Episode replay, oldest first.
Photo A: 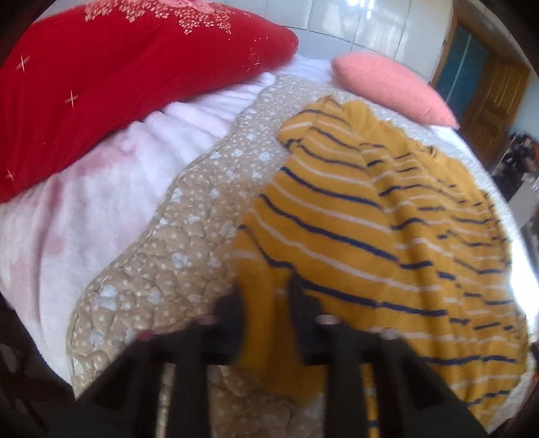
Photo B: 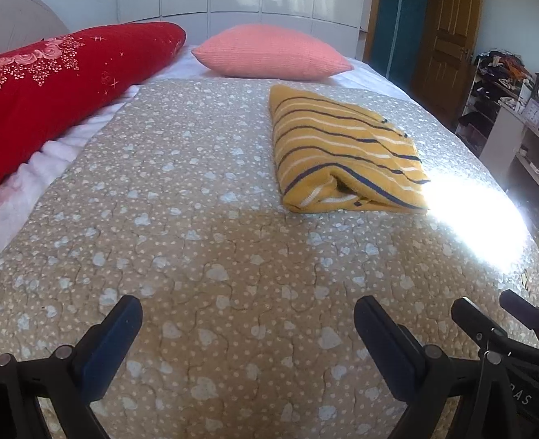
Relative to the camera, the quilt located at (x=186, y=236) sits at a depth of 23 centimetres.
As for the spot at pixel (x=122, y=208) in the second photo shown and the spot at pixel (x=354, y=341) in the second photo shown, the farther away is the spot at pixel (x=122, y=208) in the second photo shown.
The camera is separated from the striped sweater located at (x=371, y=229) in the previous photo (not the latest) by 15 centimetres.
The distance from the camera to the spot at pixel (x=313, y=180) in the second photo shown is 23 centimetres.
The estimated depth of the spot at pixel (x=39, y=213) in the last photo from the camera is 22 centimetres.
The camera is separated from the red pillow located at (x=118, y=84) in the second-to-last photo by 16 centimetres.
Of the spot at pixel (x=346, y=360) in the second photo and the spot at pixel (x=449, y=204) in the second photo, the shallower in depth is the spot at pixel (x=346, y=360) in the second photo.
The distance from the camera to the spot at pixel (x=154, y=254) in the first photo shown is 13 centimetres.
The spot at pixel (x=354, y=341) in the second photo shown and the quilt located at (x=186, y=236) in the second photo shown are 18 centimetres apart.
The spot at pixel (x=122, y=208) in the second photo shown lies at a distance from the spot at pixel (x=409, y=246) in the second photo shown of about 33 centimetres.
